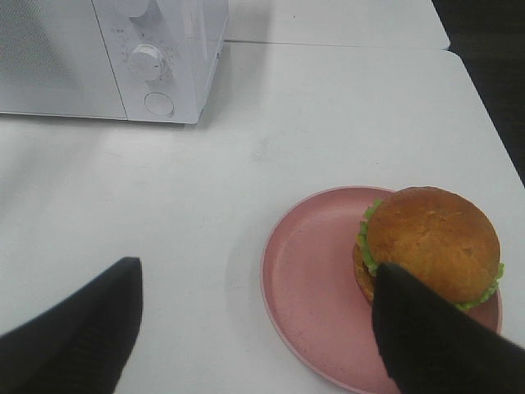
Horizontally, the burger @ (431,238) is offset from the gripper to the right.
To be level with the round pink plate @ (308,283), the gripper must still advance 219mm.
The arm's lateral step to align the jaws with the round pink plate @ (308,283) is 47mm to the right.
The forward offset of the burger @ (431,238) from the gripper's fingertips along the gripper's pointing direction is 148mm.
